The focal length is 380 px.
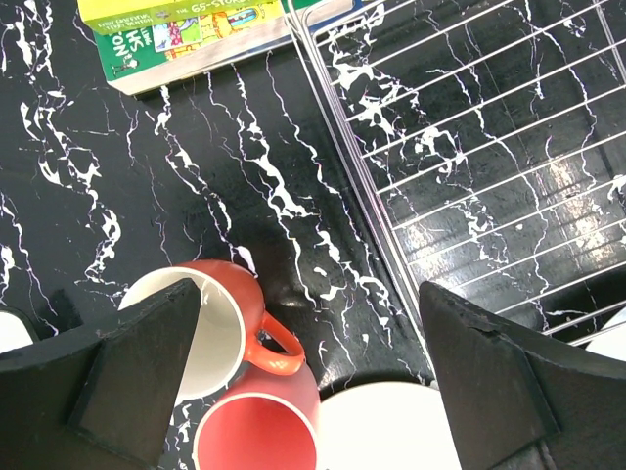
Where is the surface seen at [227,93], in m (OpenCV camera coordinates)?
(-0.074, -0.123, 0.322)

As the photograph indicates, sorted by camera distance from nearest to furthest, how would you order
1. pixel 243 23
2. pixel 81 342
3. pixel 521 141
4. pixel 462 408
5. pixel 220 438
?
pixel 81 342 < pixel 462 408 < pixel 220 438 < pixel 243 23 < pixel 521 141

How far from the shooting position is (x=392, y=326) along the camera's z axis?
321mm

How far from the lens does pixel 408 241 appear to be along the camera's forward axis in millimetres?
316

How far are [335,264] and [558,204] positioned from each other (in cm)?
18.6

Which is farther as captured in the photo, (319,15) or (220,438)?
(319,15)

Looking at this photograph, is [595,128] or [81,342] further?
[595,128]

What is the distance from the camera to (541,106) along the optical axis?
300 millimetres

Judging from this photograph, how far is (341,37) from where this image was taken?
310 mm

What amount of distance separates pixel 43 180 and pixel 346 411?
13.23 inches

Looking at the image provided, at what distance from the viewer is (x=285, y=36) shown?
0.305m

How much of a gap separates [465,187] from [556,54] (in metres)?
0.124

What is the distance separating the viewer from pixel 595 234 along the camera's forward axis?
303mm

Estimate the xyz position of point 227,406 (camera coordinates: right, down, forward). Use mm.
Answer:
(-60, 116, 262)

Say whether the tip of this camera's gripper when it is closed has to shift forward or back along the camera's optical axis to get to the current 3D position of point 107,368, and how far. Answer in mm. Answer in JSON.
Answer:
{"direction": "back", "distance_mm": 68}

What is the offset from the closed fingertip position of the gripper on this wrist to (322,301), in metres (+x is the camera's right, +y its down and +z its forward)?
(0.009, 0.034, 0.176)

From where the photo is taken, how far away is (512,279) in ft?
1.018

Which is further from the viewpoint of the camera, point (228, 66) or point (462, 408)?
point (228, 66)

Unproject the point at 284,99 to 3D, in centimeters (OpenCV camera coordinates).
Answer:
(-2.5, -11.6, 31.8)

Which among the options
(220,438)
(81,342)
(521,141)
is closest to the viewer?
(81,342)

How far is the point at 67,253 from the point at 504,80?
15.88 inches

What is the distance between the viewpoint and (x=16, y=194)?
0.344 m

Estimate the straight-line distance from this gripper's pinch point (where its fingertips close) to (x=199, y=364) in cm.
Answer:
15.6

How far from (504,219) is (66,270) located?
1.262 ft

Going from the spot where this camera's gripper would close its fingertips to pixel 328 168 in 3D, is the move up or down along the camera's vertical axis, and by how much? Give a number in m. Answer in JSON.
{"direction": "up", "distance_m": 0.077}

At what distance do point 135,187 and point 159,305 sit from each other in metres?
0.258

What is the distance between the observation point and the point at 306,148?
1.045ft
